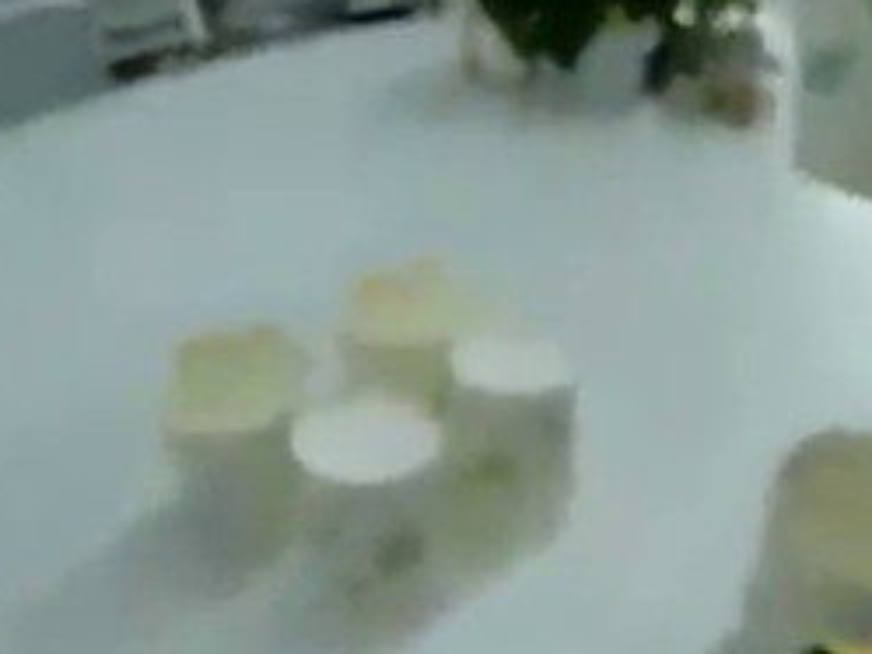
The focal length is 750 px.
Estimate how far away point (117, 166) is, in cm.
76.6
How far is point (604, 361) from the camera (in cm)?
42.3
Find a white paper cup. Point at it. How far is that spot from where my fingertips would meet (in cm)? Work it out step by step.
Where the fingertips would meet: pixel (342, 633), depth ≈ 12.4 cm
White paper cup: pixel (365, 449), depth ≈ 25.6 cm
Ahead = object depth - fingertip depth = 25.6 - 12.4 = 13.2 cm
Right of the fingertips ≈ 0.6 cm
Down from the fingertips ≈ -1.5 cm
Total distance = sqrt(ahead^2 + right^2 + down^2) = sqrt(13.2^2 + 0.6^2 + (-1.5)^2) = 13.3 cm
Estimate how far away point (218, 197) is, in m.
0.663
